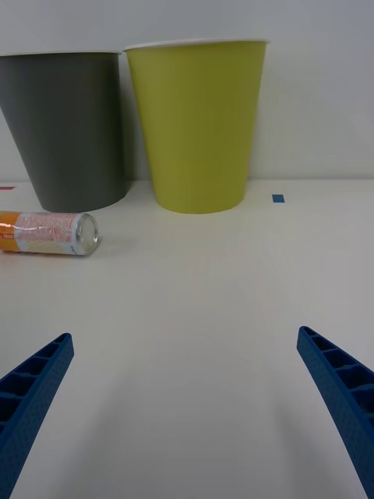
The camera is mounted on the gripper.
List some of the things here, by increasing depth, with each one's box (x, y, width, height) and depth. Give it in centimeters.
1. orange soda can: [0, 212, 98, 44], 36.3 cm
2. yellow-green bucket: [125, 40, 142, 174], 38.9 cm
3. dark gray bucket: [0, 52, 126, 160], 42.3 cm

